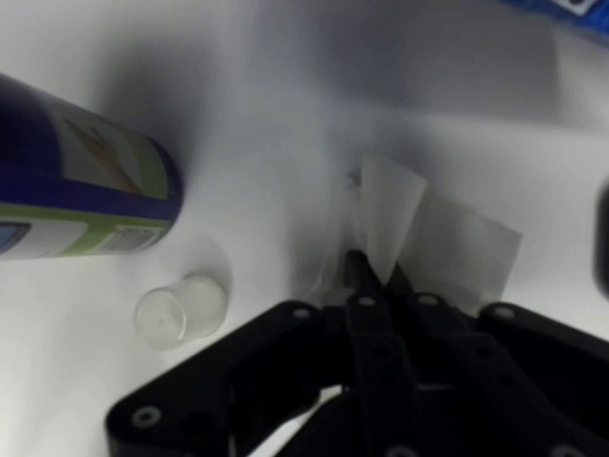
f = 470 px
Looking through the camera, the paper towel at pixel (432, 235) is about 17.3 centimetres away.
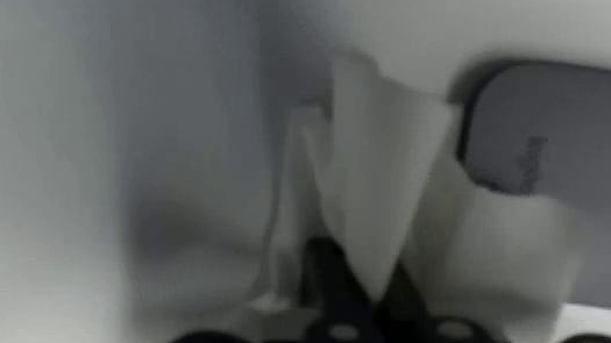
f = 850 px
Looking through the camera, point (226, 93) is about 17.2 centimetres away.
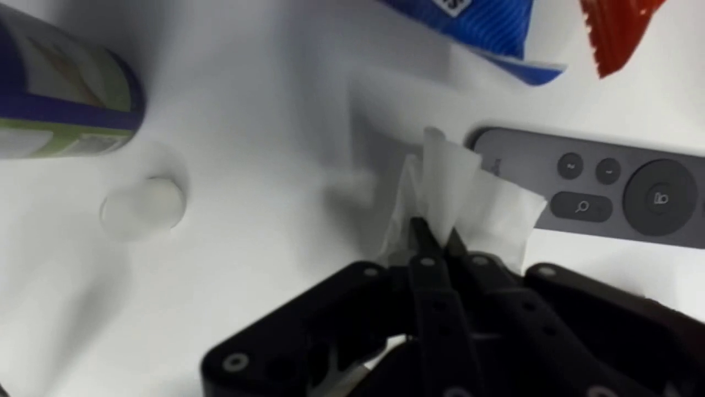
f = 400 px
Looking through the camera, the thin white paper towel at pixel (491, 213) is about 16.8 centimetres away.
